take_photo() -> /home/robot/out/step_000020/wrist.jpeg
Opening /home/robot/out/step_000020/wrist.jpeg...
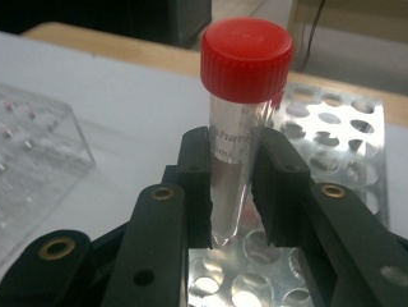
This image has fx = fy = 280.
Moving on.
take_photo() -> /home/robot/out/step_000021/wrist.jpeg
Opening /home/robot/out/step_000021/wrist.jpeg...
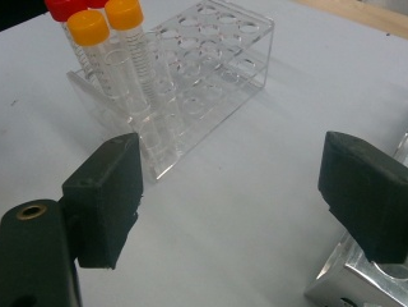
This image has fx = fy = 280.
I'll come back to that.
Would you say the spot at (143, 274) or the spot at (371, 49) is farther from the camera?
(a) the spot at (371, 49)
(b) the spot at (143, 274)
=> a
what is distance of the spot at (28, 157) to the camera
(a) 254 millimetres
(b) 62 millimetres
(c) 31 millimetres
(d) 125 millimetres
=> a
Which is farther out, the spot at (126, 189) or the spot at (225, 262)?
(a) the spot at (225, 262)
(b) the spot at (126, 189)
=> a
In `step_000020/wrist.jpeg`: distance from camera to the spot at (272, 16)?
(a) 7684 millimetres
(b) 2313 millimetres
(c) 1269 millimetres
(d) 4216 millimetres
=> b
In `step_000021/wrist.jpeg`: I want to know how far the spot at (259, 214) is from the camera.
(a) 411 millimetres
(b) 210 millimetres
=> b
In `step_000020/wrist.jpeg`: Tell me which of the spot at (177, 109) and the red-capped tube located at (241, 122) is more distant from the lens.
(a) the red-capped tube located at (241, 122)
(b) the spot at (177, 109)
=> b
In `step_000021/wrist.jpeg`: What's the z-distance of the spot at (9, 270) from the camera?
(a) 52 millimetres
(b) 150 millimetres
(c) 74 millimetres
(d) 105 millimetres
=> a
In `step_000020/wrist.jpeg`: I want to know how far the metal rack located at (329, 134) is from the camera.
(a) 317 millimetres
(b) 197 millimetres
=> b
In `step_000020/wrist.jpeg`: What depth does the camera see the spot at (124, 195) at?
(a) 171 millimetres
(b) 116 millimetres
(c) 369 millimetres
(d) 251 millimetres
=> d
